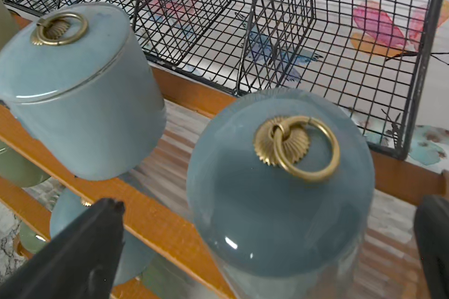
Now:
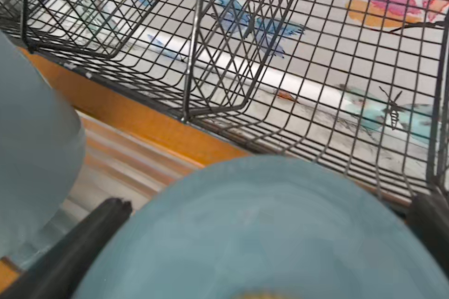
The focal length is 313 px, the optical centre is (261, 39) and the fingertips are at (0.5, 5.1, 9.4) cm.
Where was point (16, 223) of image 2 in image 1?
[127, 154]
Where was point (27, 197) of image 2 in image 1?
[134, 140]
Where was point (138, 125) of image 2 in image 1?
[201, 103]
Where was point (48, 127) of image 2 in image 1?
[152, 97]
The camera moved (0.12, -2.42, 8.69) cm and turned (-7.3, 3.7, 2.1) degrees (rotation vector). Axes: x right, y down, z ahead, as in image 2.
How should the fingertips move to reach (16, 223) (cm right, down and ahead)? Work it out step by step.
Match in image 1: (127, 154)
Lens distortion: small
With the camera's turn undone = (127, 154) rotated by (7.3, -3.7, -2.1) degrees = (112, 118)
Parallax in y = 118 - 223 = -105 px
Pixels from centre = 118 - 39 = 79 px
Depth = (focal length * move down - pixels from centre * move ahead) / parallax = (313 * (-2.42) - 79 * 8.69) / (-105) = (-757.46 - 686.51) / (-105) = -1443.97 / (-105) = 13.8 cm
Right of the camera: about -10.9 cm
Down from the camera: about 7.6 cm
Offset = (right, down, depth) - fingertips = (-10.9, 7.6, 13.8) - (0.5, 5.1, 9.4) = (-11.4, 2.5, 4.4) cm
Would closing now pinch that exact spot? no
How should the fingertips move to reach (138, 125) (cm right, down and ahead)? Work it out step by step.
Match in image 1: (201, 103)
Lens distortion: small
With the camera's turn undone = (201, 103) rotated by (7.3, -3.7, -2.1) degrees = (183, 65)
Parallax in y = 65 - 125 = -60 px
Pixels from centre = 65 - 39 = 26 px
Depth = (focal length * move down - pixels from centre * move ahead) / parallax = (313 * (-2.42) - 26 * 8.69) / (-60) = (-757.46 - 225.94) / (-60) = -983.4 / (-60) = 16.4 cm
Right of the camera: about -6.5 cm
Down from the camera: about 4.2 cm
Offset = (right, down, depth) - fingertips = (-6.5, 4.2, 16.4) - (0.5, 5.1, 9.4) = (-7.0, -0.9, 7.0) cm
Would closing now pinch that exact spot? no
